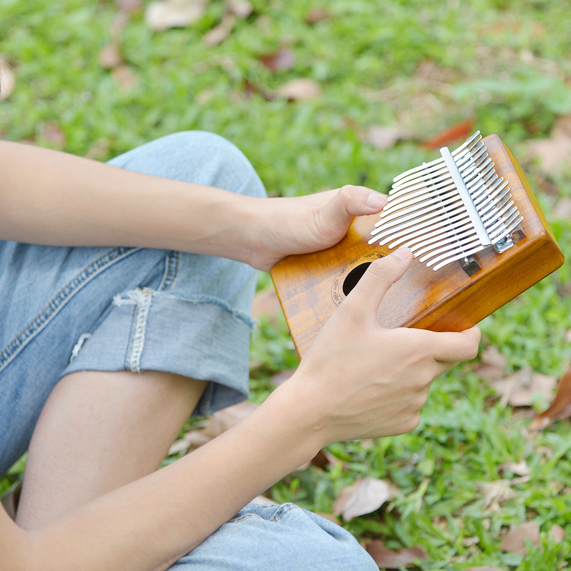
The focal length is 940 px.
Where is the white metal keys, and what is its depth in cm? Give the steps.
Pixel: (449, 207)
Opposite edges: (369, 240), (508, 183)
Size in the image = √((508 - 369)² + (240 - 183)²) = 150 px
Actual size ≈ 9.0 cm
Depth = focal length · actual size / size in the image = 940 · 9.0 / 150 = 56.4 cm
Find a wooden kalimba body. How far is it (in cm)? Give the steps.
Pixel: (442, 240)
Opposite edges: (282, 308), (538, 206)
Size in the image = √((538 - 282)² + (308 - 206)²) = 276 px
Actual size ≈ 16.5 cm
Depth = focal length · actual size / size in the image = 940 · 16.5 / 276 = 56.2 cm
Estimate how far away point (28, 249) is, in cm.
63.1
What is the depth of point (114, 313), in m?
0.61
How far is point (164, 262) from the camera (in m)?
0.63
